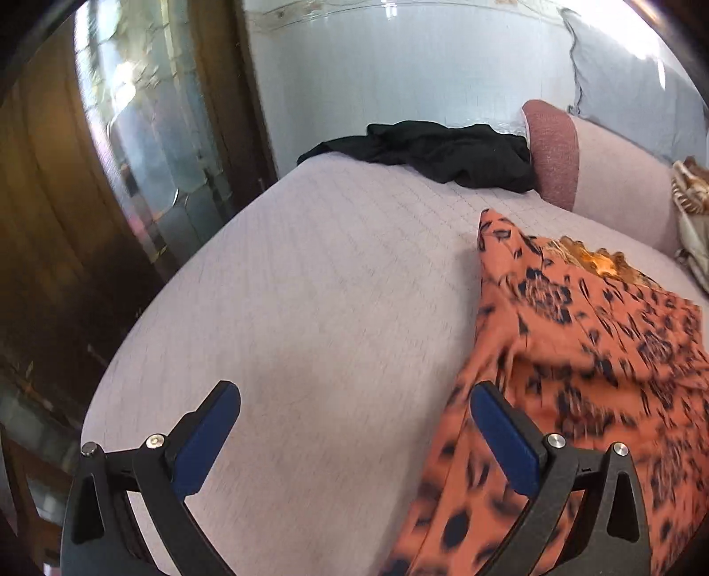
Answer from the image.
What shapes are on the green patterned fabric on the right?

Dark flowers and leaves; the fabric is orange.

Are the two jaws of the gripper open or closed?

Open

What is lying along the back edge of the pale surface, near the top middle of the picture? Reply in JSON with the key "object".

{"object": "crumpled black cloth"}

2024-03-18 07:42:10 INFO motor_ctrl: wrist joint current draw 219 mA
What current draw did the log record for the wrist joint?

The log recorded a wrist joint current draw of 219 mA.

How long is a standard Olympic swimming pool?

A standard Olympic swimming pool is 50 metres long.

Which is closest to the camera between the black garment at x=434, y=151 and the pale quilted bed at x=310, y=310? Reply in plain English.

The pale quilted bed is nearer.

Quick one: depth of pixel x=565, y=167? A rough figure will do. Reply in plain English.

387 mm, roughly.

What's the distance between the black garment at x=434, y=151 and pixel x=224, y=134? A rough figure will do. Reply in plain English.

The distance is about 647 mm.

